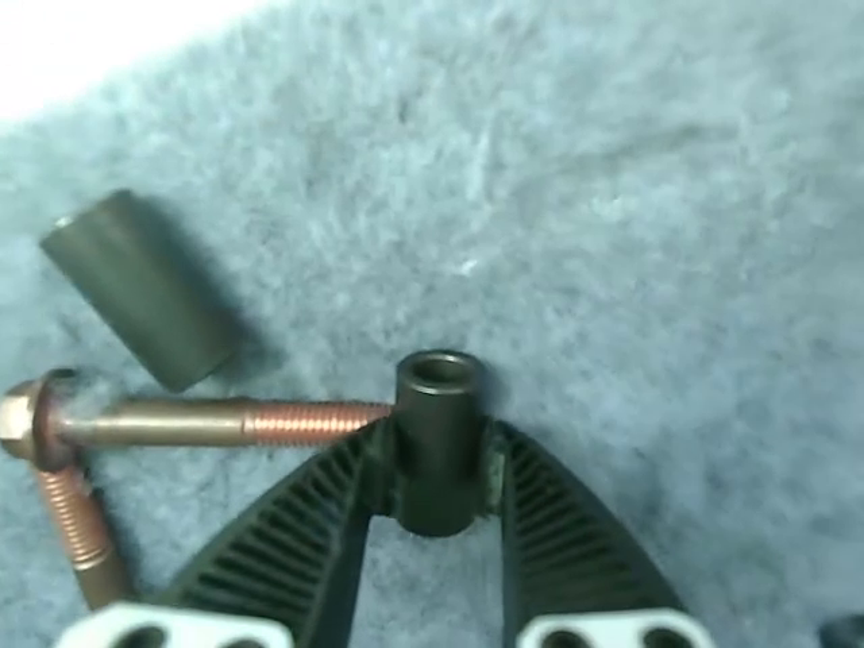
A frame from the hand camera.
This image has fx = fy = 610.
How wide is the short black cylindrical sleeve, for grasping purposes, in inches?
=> About 0.7 inches
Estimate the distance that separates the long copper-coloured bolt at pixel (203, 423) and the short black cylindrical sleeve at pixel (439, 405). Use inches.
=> About 1.8 inches
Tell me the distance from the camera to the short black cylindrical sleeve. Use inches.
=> About 4.2 inches
